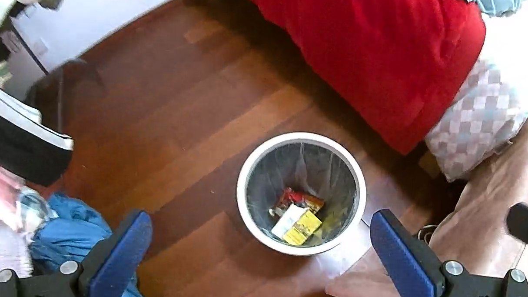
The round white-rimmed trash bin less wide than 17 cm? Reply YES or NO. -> NO
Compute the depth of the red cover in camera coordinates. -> That's 54.6 cm.
